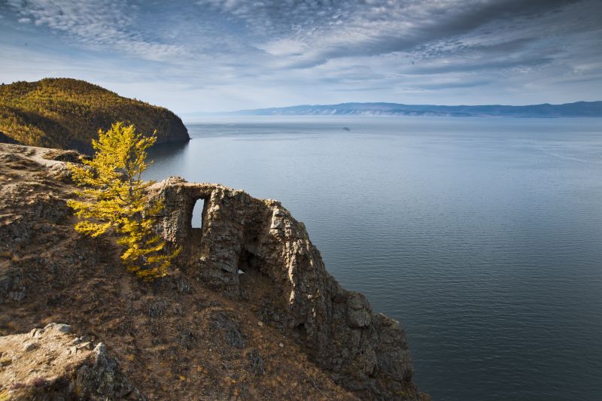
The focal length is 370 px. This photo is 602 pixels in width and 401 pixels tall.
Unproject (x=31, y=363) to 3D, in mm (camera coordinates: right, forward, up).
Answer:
(-13942, 19078, -8439)

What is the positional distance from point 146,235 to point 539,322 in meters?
58.3

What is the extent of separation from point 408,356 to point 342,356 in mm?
8853

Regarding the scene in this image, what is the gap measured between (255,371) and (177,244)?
1475cm

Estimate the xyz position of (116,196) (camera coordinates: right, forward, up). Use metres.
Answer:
(-16.42, 32.81, 0.33)

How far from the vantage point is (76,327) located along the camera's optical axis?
2606cm

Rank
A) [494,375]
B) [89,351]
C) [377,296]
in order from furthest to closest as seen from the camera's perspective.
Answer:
[377,296]
[494,375]
[89,351]

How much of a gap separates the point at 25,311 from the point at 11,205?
39.2ft

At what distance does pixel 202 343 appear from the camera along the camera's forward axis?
99.8 ft

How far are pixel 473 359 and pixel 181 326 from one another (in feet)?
133

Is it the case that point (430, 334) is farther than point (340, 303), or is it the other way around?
point (430, 334)

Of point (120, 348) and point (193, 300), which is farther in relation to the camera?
point (193, 300)

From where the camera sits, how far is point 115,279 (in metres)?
31.9

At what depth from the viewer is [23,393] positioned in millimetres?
16609

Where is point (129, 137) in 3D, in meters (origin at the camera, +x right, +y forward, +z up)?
(-15.69, 33.69, 5.77)

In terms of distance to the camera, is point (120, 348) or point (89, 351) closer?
point (89, 351)

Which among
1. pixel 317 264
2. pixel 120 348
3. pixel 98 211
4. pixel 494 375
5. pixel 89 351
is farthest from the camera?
pixel 494 375

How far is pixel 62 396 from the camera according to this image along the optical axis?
17641 millimetres

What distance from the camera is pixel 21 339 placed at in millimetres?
21672

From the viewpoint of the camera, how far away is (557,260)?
7569 centimetres

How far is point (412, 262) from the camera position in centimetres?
7500

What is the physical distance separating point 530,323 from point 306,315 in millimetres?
40367

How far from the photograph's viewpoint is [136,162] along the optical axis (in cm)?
3409
